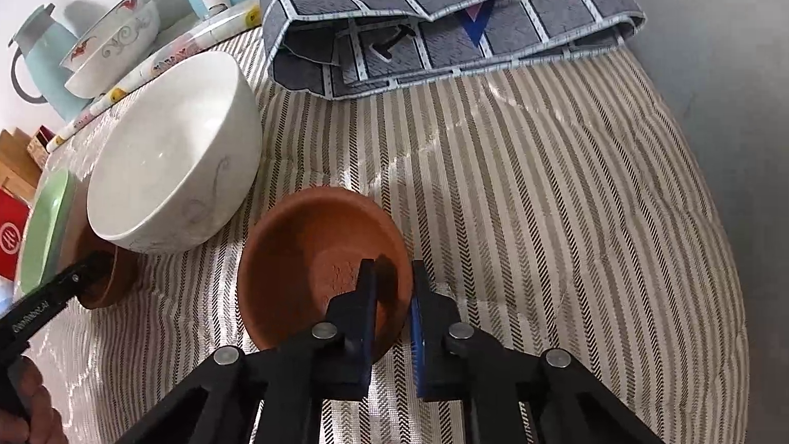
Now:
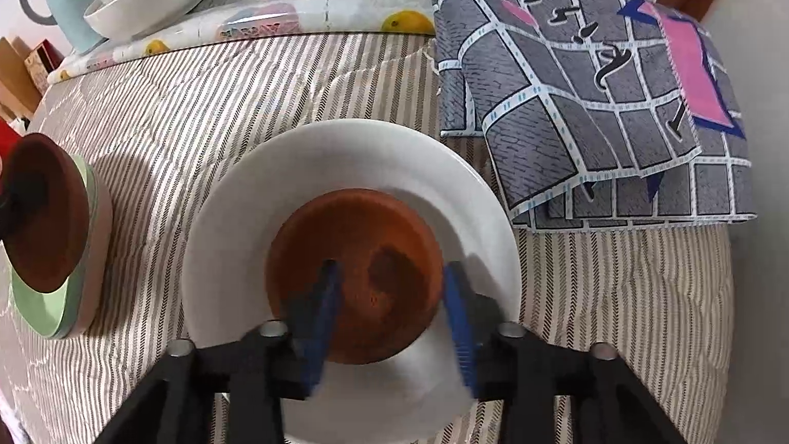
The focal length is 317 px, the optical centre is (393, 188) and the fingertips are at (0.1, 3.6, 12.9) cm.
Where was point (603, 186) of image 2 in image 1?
[404, 47]
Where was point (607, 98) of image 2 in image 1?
out of view
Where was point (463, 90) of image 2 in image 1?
[265, 36]
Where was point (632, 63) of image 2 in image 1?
out of view
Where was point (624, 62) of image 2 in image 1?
out of view
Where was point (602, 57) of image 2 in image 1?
out of view
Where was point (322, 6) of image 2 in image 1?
[207, 26]
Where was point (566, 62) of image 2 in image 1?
out of view
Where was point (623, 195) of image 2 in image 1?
[435, 49]
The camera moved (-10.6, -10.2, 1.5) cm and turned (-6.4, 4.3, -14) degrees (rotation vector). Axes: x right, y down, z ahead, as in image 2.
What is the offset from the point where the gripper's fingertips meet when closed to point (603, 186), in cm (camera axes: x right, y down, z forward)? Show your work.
Match in image 1: (404, 47)
Lens distortion: too large to triangulate
Depth ≈ 15.6 cm
Right of the camera ≈ 12.3 cm
Down from the camera ≈ -0.2 cm
From the fingertips = (right, down, depth) − fingertips = (12.3, -0.2, 15.6) − (0.1, 3.6, 12.9) = (12.2, -3.8, 2.7) cm
Is that point where the fingertips would close? no
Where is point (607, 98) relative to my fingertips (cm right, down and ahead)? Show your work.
Match in image 1: out of view, so can't triangulate
Depth ≈ 15.1 cm
Right of the camera ≈ 12.7 cm
Down from the camera ≈ -5.3 cm
From the fingertips = (right, down, depth) − fingertips = (12.7, -5.3, 15.1) − (0.1, 3.6, 12.9) = (12.6, -8.9, 2.2) cm
Is that point where the fingertips would close? no
